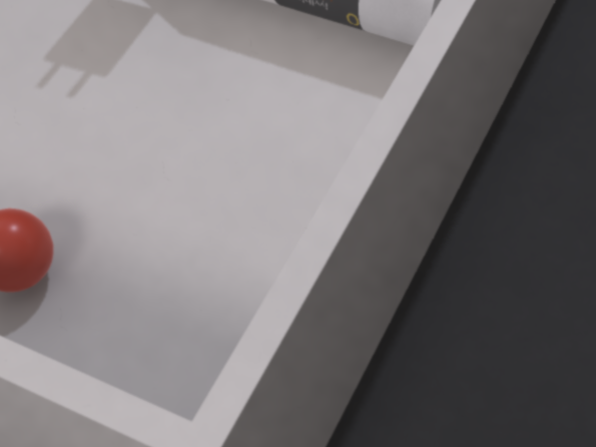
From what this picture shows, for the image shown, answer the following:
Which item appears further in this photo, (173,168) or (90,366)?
(173,168)

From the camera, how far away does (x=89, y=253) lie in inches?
21.31

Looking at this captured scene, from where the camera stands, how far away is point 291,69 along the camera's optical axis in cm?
59.8

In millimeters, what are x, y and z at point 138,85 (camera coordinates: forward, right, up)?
(601, -87, 75)

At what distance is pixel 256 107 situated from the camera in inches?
23.01

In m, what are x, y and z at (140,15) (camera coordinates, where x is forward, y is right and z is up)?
(0.632, -0.091, 0.120)

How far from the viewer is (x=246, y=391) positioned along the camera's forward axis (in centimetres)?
36.1

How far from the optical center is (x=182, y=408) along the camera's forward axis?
1.604ft

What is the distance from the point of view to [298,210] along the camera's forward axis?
1.784ft

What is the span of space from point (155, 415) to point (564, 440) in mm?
195

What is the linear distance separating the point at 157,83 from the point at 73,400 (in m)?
0.272

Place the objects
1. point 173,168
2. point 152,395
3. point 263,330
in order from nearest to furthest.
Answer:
point 263,330
point 152,395
point 173,168

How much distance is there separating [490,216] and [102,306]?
192mm

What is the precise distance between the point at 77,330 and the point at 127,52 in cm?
17.7

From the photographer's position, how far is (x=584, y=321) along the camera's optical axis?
0.498 metres

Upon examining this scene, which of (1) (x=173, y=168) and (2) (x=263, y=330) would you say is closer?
(2) (x=263, y=330)

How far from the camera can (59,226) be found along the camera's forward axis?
55.2cm

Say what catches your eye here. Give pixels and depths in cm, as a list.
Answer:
- ball (9, 250): 50.3 cm
